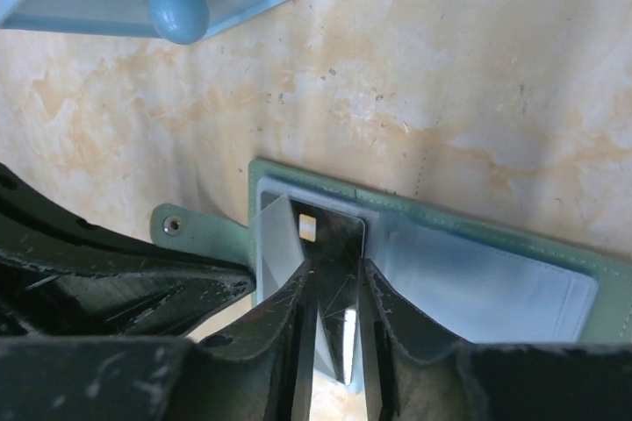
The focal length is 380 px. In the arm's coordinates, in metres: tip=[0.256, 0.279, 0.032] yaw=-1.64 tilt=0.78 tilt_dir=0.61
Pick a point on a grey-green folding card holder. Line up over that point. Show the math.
Grey-green folding card holder: pixel (207, 236)
Spot straight below the gripper: (351, 257)
Error right in the picture ≈ -0.101 m
Error up in the picture ≈ -0.014 m, after correcting for the viewing angle (in raw pixels, the point is above the landing spot)
Picture right, in the arm's axes = (cos(yaw), sin(yaw)) = (cos(-1.64), sin(-1.64)) = (-0.069, -0.998)
Picture up, in the arm's axes = (-sin(yaw), cos(yaw)) = (0.998, -0.069)
Move = error right × picture right + error up × picture up = -0.101 × (-0.069, -0.998) + (-0.014) × (0.998, -0.069) = (-0.007, 0.102) m
Target = tip + move = (0.256, 0.279) + (-0.007, 0.102) = (0.249, 0.381) m
Distance to move = √((-0.007)² + 0.102²) = 0.102 m
Lined up already (within 0.02 m)? 0.102 ≥ 0.02, so no
